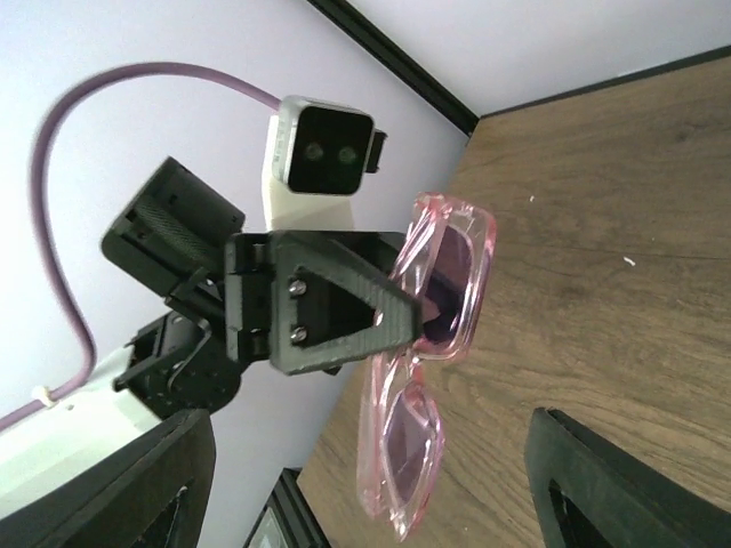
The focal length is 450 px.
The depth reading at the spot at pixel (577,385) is 42.3 centimeters.
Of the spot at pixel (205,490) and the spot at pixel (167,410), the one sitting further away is the spot at pixel (167,410).
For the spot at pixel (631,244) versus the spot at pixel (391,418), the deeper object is the spot at pixel (631,244).
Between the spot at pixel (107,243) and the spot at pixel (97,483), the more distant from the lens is the spot at pixel (107,243).
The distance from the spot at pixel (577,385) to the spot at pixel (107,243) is 41.0 centimeters.
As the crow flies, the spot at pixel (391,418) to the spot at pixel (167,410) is 18.3 centimeters.
